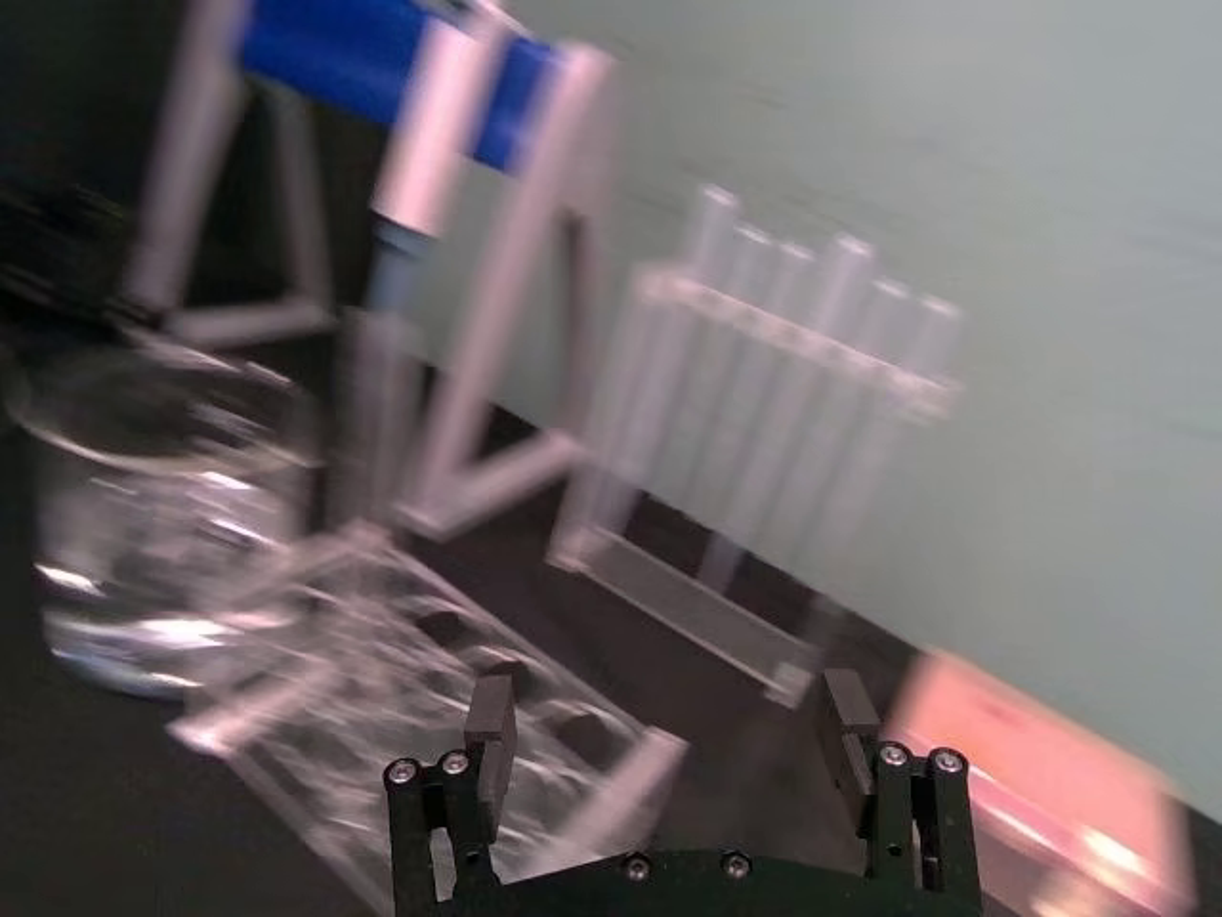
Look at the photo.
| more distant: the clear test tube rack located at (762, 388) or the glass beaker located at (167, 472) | the clear test tube rack |
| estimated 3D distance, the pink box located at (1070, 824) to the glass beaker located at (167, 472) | 0.38 m |
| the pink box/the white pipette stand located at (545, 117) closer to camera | the pink box |
